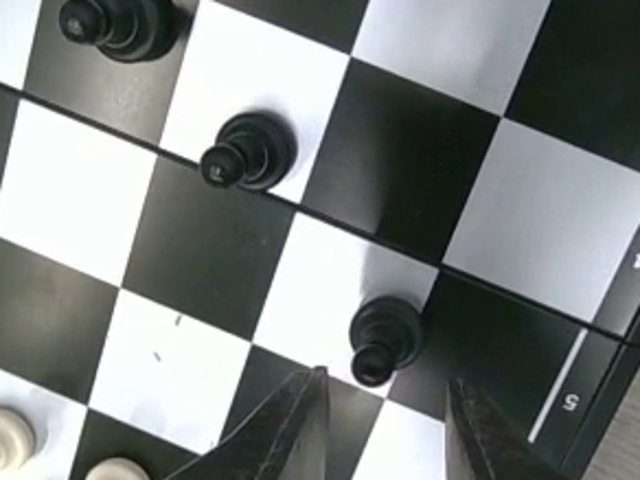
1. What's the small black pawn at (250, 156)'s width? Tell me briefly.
Probably around 1.4 cm.
